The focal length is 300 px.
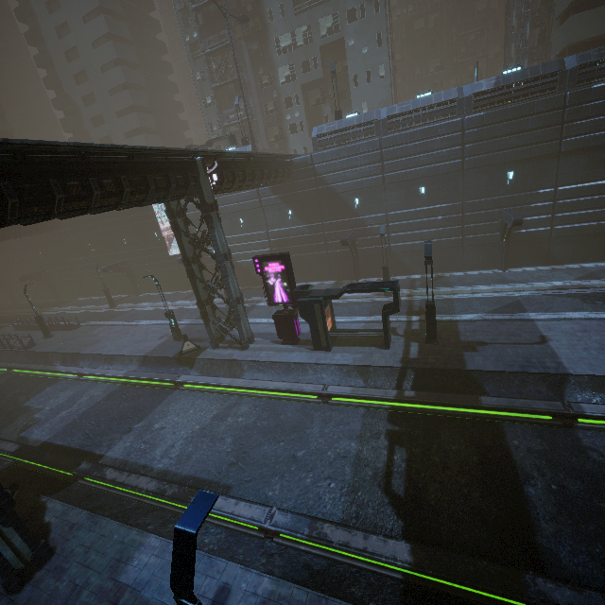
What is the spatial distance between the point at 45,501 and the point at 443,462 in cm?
1556

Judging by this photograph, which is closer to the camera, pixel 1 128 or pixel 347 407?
pixel 347 407

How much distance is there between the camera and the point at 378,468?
11.8 meters

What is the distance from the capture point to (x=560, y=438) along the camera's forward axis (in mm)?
11500

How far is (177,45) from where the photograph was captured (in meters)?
71.6

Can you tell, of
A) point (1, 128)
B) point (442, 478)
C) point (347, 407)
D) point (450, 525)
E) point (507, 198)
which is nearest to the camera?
point (450, 525)

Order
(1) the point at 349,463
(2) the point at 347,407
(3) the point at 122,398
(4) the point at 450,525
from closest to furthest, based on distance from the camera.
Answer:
(4) the point at 450,525 → (1) the point at 349,463 → (2) the point at 347,407 → (3) the point at 122,398

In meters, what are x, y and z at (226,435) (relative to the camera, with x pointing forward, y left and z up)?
(14.95, 3.76, -6.57)

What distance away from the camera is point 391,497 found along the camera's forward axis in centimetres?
1061

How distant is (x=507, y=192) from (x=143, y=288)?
138 ft

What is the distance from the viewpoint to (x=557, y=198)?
22.2 meters

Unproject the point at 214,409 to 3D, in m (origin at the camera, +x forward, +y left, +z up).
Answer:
(16.98, 4.96, -6.02)

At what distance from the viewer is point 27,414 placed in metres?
20.2

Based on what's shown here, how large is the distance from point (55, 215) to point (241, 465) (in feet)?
39.2

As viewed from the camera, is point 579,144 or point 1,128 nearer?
point 579,144

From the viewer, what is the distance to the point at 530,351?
1485 cm

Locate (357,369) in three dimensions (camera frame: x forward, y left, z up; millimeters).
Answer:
(16531, -3022, -3642)

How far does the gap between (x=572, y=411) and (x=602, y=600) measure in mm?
6502

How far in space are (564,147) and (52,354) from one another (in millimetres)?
43911

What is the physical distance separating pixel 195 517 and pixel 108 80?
6229 centimetres

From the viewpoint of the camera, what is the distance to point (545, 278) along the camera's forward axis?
22.1m

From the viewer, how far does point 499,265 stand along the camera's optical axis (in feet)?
82.0

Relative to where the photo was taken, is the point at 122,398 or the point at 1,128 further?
the point at 1,128
